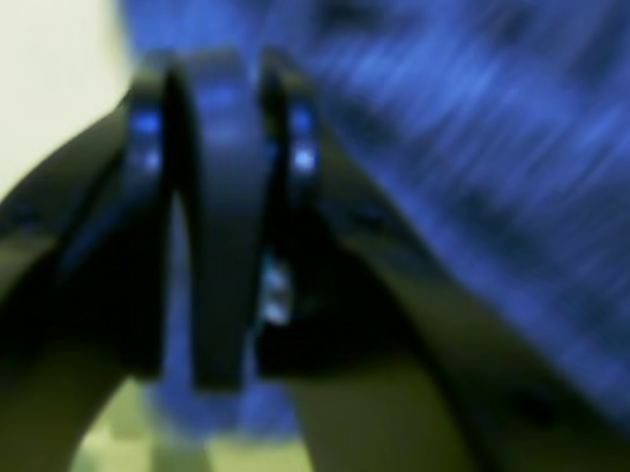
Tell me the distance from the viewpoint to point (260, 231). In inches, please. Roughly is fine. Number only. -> 4
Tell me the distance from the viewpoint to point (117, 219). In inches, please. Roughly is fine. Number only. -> 3
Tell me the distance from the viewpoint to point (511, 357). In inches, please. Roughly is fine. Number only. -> 3
